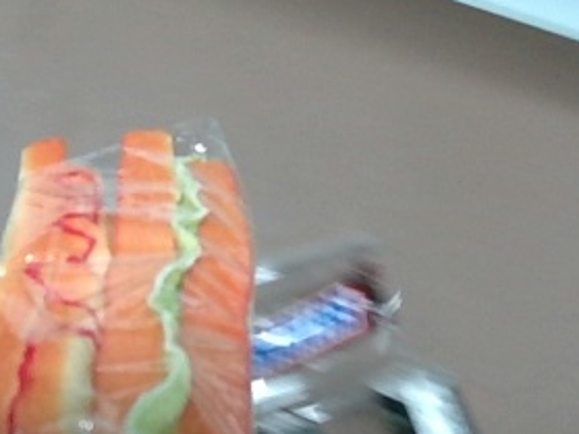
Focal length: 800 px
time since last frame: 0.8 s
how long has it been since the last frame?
0.8 s
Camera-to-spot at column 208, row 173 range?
5.8 inches
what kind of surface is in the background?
a plain grey-brown surface
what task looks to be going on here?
it looks like a gripper is picking up or moving a plastic-wrapped item, though it's hard to be sure from one photo.
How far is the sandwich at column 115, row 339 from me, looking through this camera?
4.6 inches
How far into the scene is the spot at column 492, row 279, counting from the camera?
22.1 inches
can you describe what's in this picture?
a clear plastic-wrapped item with orange, green and red parts, a bit like a toy sandwich or hot dogs, is next to a blurry silvery thing with a blue and red label on a plain grey-brown surface.
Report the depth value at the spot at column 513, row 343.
21.9 inches
